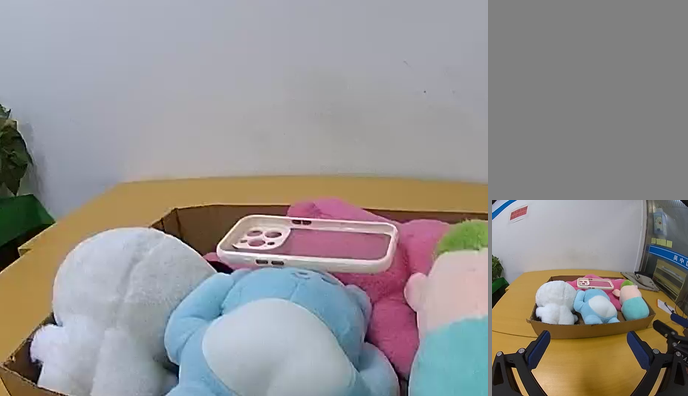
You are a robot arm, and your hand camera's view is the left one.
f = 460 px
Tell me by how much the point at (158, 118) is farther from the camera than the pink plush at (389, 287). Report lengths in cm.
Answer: Close to 73.7cm.
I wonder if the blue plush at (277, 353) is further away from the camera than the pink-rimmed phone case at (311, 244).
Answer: No
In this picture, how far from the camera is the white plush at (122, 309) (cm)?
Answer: Somewhere near 33.5cm.
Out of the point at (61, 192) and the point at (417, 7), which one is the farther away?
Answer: The point at (61, 192) lies farther out.
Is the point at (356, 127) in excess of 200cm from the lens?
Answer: No
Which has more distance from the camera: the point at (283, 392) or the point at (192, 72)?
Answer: I think the point at (192, 72).
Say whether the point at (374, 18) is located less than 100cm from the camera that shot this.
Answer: Yes
